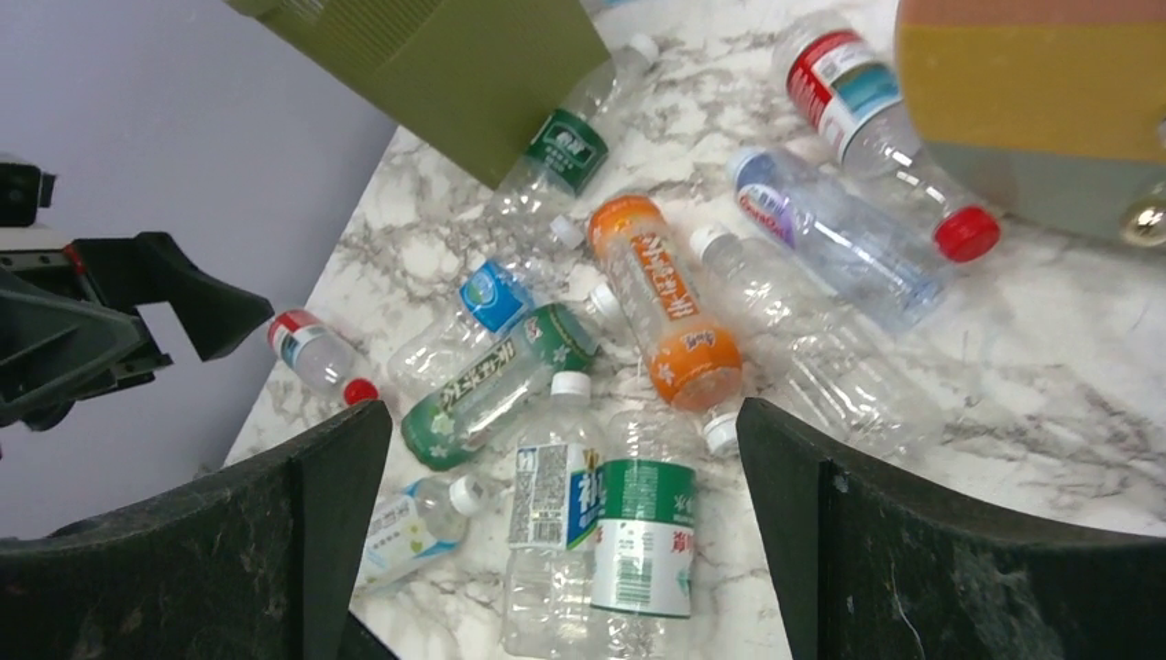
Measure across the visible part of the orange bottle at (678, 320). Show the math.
Actual size ≈ 5.2 cm
Endpoints: (638, 341), (705, 308)
Apparent size = √((705 − 638)² + (341 − 308)²) = 75 px
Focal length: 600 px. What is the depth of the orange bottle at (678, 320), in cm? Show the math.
Distance from the camera = focal length × actual size / apparent size = 600 × 5.2 / 75 = 41.6 cm
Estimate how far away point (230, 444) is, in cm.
80.3
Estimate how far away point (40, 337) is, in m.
0.309
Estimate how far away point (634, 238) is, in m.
0.454
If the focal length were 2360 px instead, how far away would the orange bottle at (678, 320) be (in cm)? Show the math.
Distance from the camera = focal length × actual size / apparent size = 2360 × 5.2 / 75 = 163.6 cm
